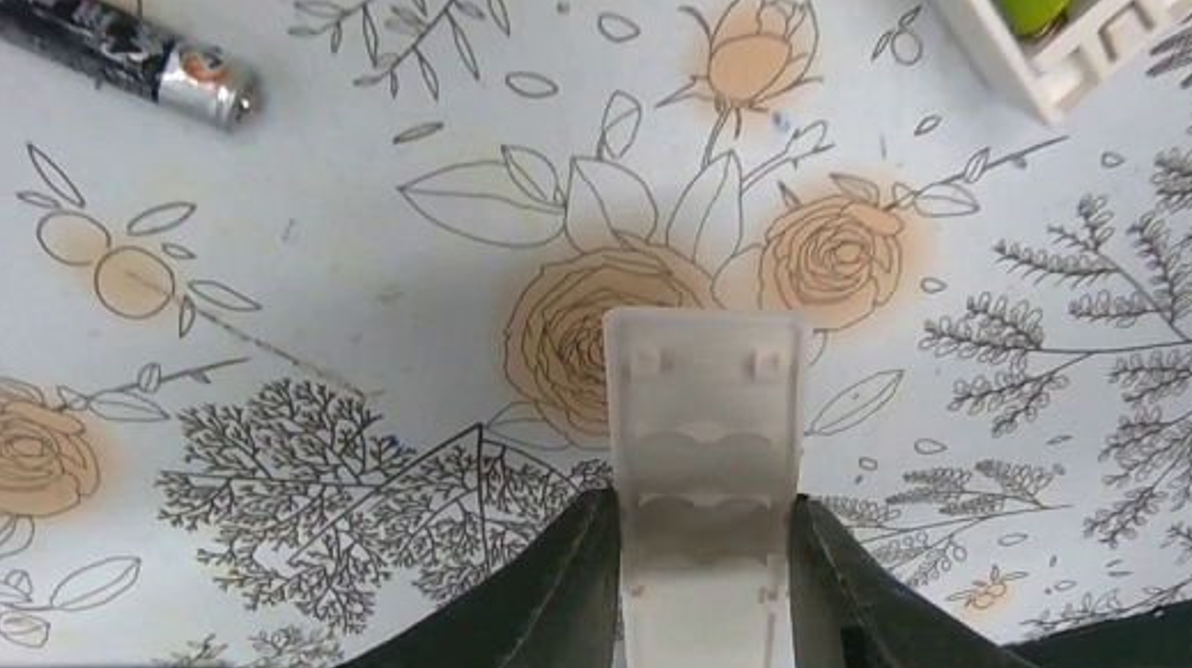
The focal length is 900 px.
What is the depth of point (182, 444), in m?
0.16
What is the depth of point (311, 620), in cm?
18.4
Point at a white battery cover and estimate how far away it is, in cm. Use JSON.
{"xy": [703, 428], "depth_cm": 13.5}
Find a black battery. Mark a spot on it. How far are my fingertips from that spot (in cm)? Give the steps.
Where the fingertips would meet: pixel (704, 519), depth ≈ 14.9 cm
Black battery: pixel (122, 44), depth ≈ 11.7 cm
Ahead = object depth − fingertip depth = 11.7 − 14.9 = -3.2 cm
Right of the fingertips ≈ -7.6 cm
Down from the fingertips ≈ -6.6 cm
Distance = √(ahead² + right² + down²) = √((-3.2)² + (-7.6)² + (-6.6)²) = 10.6 cm
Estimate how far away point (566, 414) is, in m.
0.17
